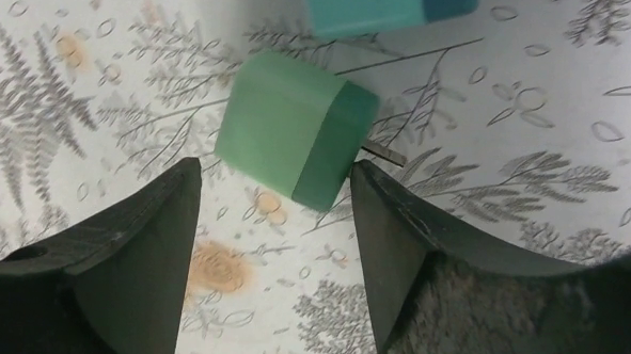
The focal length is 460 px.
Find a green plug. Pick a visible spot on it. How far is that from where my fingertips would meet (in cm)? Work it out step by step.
Where the fingertips would meet: pixel (275, 166), depth ≈ 14.9 cm
Green plug: pixel (296, 128), depth ≈ 14.9 cm
Ahead = object depth - fingertip depth = 14.9 - 14.9 = 0.0 cm
Right of the fingertips ≈ 0.7 cm
Down from the fingertips ≈ -1.2 cm
Distance = sqrt(ahead^2 + right^2 + down^2) = sqrt(0.0^2 + 0.7^2 + (-1.2)^2) = 1.4 cm
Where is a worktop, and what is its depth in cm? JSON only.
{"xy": [515, 169], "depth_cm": 15.5}
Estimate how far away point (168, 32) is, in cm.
17.8
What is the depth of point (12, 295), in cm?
4.6
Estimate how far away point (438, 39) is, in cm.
14.7
